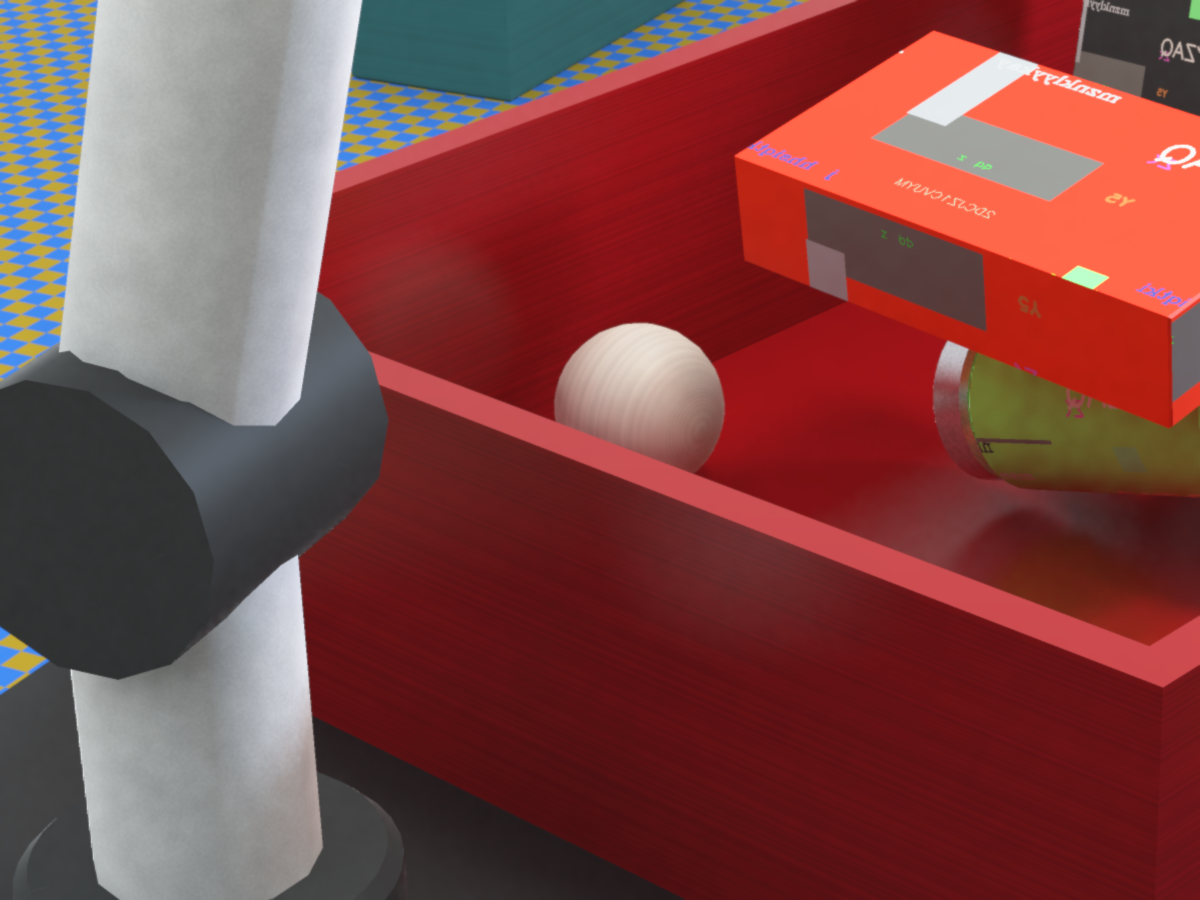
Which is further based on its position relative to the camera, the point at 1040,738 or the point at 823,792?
the point at 823,792

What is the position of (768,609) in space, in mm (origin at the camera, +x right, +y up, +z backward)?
(42, -40, -831)

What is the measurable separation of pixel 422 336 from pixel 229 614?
312 millimetres

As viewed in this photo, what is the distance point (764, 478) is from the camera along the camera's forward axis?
3.683ft

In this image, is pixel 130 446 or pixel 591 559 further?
pixel 591 559

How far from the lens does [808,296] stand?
1243mm

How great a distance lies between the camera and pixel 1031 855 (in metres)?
0.793

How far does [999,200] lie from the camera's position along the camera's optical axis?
0.997 metres

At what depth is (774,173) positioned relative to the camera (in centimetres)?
102.6

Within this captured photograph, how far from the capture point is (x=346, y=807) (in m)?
0.876

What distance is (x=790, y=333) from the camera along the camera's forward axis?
1.235m

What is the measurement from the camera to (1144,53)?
121.0cm

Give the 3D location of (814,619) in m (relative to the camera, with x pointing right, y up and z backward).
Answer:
(0.053, -0.042, -0.820)

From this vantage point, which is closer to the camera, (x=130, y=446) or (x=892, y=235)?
(x=130, y=446)

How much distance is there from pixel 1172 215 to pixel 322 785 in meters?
0.304

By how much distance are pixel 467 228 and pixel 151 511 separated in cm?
35.4

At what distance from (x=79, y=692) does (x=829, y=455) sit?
1.254 ft

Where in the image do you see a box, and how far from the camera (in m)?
(997,217), 0.989 m
